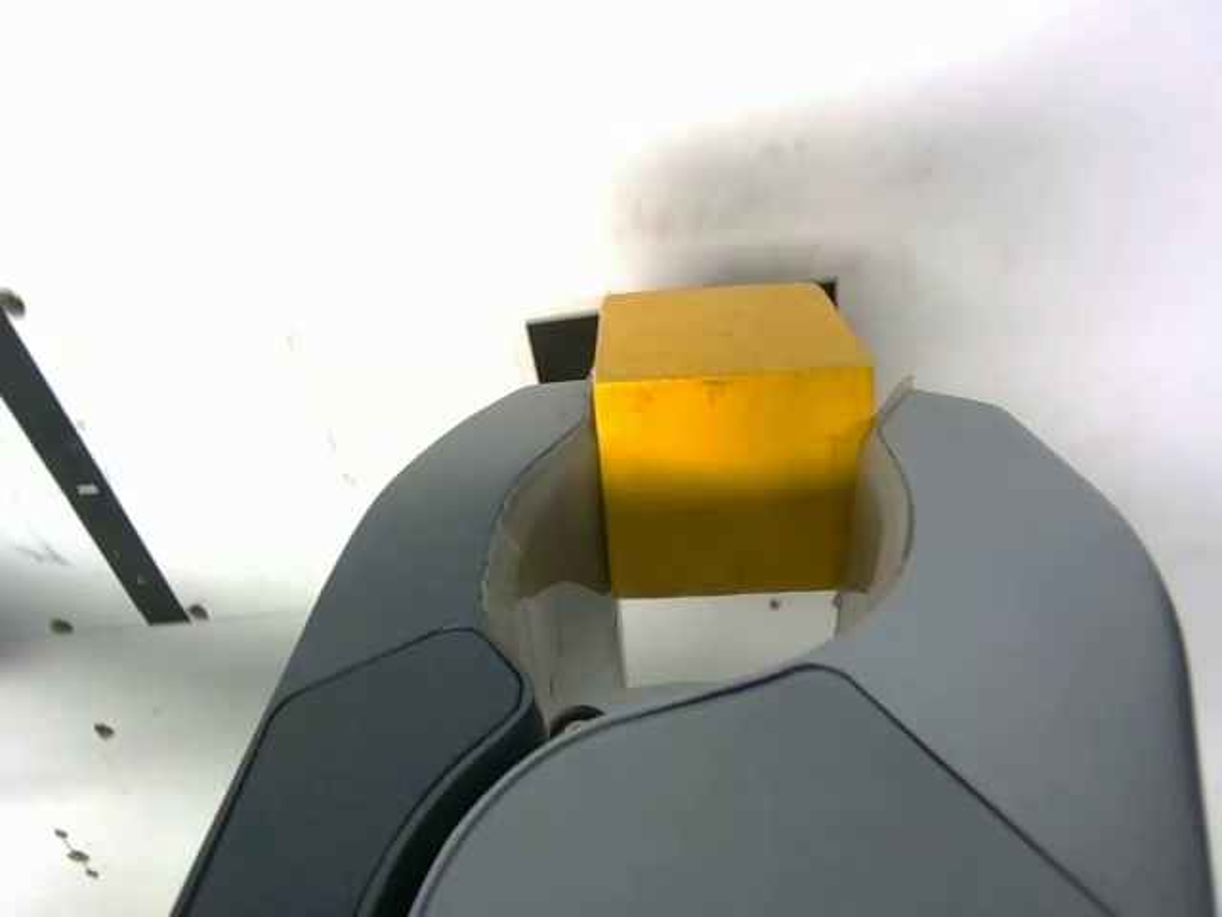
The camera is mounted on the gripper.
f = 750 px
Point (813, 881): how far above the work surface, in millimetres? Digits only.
197
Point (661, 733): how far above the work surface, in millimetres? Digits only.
185
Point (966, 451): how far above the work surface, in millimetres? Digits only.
146
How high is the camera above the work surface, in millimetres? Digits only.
225
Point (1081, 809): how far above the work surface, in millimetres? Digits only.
192
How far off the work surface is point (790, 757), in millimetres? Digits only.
187
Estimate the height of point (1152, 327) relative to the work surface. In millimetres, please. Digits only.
0
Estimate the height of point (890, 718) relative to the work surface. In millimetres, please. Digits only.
184
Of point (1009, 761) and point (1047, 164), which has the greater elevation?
point (1009, 761)
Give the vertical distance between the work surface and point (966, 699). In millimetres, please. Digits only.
183
